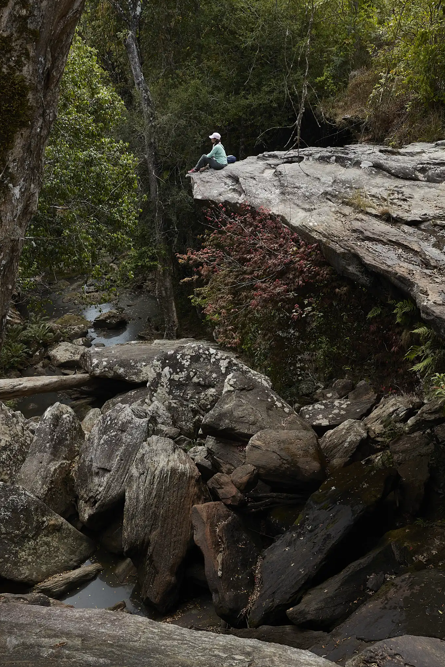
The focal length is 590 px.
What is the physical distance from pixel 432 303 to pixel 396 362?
2.91 meters

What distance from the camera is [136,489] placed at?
676cm

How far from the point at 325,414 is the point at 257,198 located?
3593 millimetres

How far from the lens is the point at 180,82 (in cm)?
1943

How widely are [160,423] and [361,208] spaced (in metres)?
4.37

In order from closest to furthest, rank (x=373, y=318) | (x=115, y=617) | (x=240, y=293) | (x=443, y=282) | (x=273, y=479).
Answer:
1. (x=115, y=617)
2. (x=443, y=282)
3. (x=273, y=479)
4. (x=373, y=318)
5. (x=240, y=293)

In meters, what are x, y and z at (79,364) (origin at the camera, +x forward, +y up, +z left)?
(14.53, -0.78, 3.53)

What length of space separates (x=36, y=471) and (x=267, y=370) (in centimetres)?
413

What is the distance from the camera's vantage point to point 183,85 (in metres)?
18.6

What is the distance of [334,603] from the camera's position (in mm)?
4916

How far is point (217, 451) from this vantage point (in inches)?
303

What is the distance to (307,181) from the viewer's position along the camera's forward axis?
30.6 ft

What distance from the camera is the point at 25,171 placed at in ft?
10.3

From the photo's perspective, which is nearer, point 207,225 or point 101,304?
point 207,225

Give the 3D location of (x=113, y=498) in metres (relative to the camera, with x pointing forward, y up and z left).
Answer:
(7.51, -2.13, 1.41)

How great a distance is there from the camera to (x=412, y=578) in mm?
4582

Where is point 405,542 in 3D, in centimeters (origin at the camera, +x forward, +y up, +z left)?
(515, -186, -163)

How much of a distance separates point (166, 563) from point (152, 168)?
1260 centimetres

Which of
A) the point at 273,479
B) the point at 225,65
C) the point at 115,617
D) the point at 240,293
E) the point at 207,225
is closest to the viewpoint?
the point at 115,617

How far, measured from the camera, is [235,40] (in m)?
19.0

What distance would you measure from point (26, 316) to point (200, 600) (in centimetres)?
1422

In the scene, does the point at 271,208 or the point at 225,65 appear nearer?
the point at 271,208

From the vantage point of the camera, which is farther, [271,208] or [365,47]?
[365,47]
